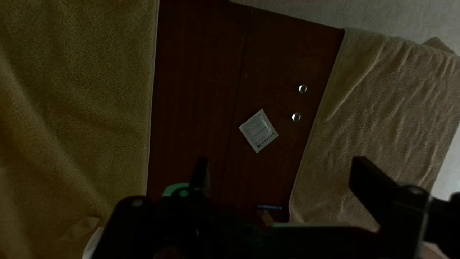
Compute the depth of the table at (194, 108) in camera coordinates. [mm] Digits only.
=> 501
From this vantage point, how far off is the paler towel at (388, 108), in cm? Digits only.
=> 67
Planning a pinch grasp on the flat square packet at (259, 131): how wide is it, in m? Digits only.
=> 0.06
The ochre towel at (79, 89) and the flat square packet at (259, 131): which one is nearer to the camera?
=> ochre towel
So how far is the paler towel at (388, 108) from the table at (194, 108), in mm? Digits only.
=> 502
